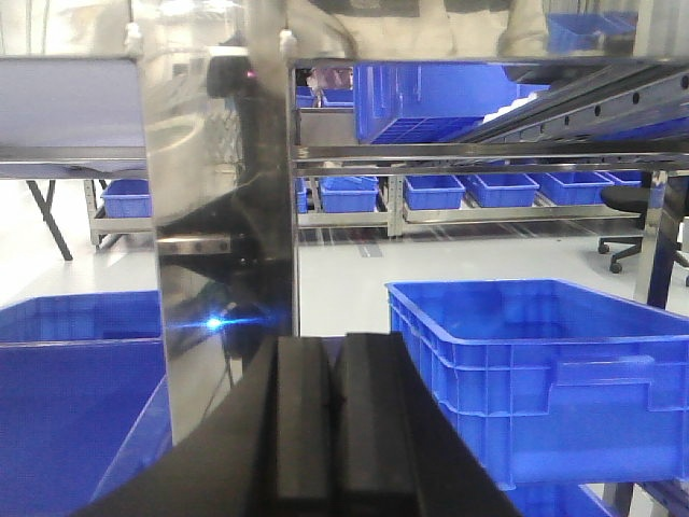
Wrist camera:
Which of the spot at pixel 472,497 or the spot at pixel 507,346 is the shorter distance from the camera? The spot at pixel 472,497.
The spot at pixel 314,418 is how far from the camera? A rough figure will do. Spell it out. Nine centimetres.
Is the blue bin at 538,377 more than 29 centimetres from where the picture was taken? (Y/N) Y.
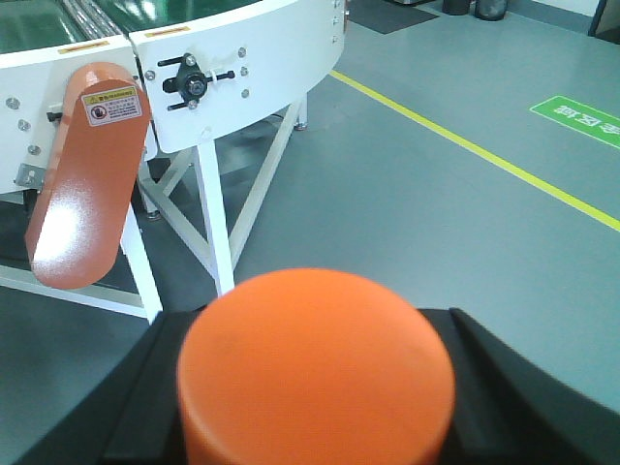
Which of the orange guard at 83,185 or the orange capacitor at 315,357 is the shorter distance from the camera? The orange capacitor.
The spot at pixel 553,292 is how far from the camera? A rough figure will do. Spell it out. One hundred fifty-two centimetres.
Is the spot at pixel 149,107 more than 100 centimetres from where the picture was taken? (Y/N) N.
